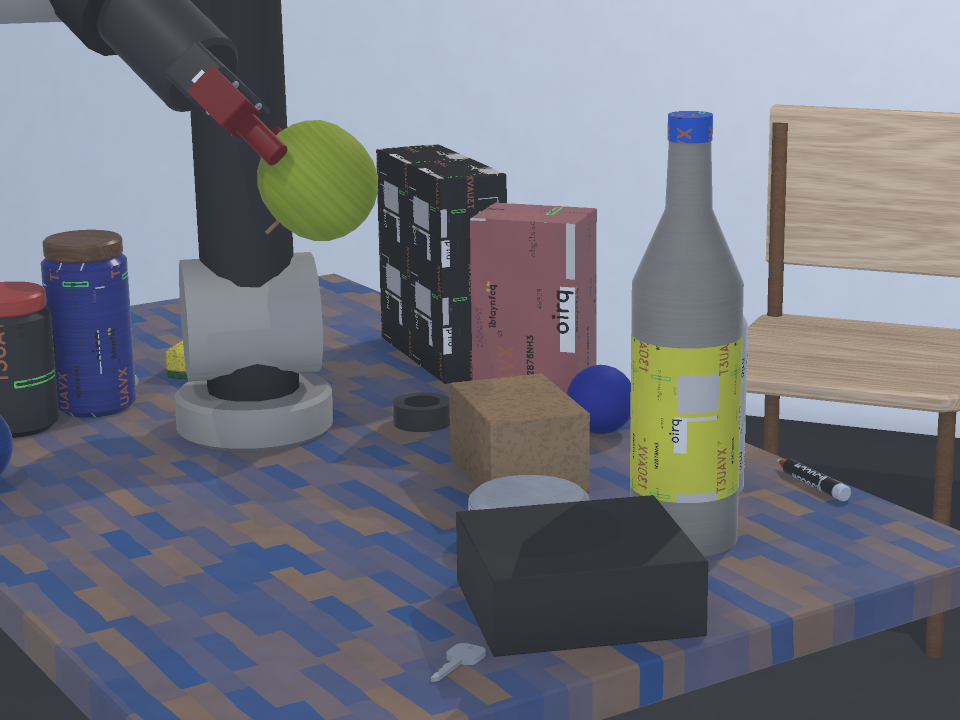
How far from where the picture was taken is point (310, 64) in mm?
4682

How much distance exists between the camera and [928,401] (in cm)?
311.0

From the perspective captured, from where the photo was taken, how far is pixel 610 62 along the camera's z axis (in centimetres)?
439.2

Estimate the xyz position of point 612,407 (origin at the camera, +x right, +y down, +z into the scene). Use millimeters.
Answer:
(107, 38, 1559)

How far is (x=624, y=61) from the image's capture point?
437.8 cm

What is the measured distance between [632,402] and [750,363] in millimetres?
1990

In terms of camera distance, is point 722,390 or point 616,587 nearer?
point 616,587

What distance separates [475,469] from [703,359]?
9.74 inches

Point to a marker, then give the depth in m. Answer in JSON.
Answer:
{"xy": [816, 479], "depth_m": 1.450}

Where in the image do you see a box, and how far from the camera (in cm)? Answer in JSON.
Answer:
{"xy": [533, 291], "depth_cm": 161.0}

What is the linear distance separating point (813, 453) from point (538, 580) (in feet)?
10.287

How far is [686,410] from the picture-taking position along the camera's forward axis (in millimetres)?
1301

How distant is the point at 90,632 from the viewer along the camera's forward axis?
4.021 feet

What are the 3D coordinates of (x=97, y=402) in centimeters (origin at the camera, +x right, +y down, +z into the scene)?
(-32.5, 3.6, 164.2)

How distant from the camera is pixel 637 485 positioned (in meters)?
1.339

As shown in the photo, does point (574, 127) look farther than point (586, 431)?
Yes

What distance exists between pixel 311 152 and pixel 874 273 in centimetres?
333.2

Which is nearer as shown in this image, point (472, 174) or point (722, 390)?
point (722, 390)

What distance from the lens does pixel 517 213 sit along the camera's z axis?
1.625m
